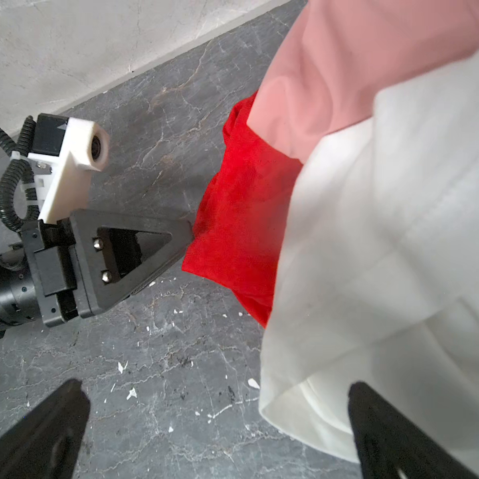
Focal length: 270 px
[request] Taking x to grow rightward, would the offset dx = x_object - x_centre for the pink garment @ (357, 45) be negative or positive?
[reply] Positive
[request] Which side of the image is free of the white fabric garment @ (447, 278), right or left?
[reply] Left
